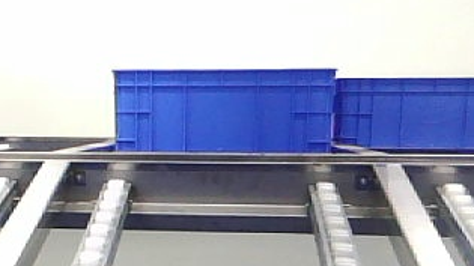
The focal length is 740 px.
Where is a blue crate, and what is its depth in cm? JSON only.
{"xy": [276, 111], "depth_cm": 144.6}
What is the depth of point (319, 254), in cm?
92.6
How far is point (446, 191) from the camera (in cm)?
103.5
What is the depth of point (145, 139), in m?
1.484
